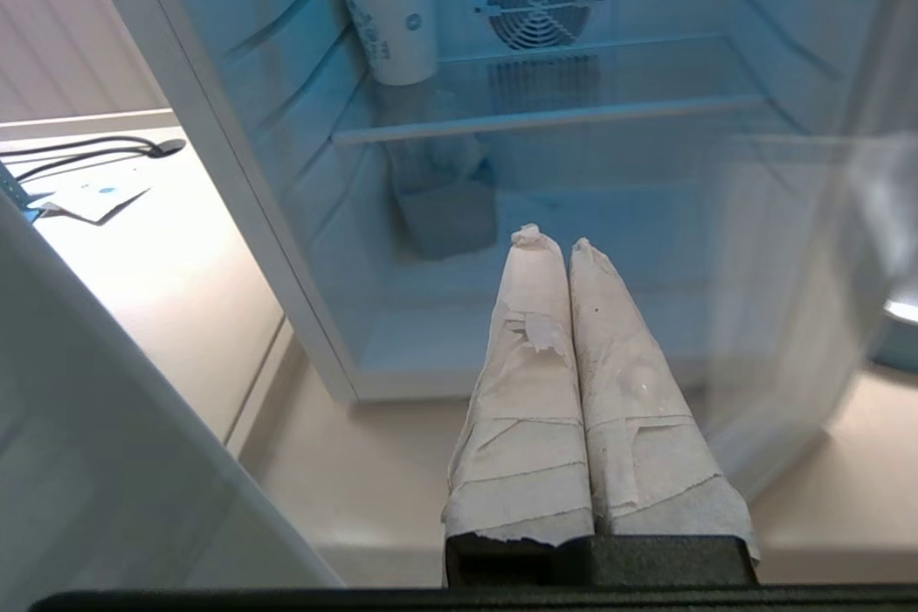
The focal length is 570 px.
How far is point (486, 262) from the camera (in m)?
0.512
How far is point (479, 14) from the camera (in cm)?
46.1
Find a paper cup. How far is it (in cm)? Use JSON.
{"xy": [392, 31], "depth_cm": 41.4}
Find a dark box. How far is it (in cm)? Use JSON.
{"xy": [445, 214], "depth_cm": 49.1}
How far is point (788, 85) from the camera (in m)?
0.331
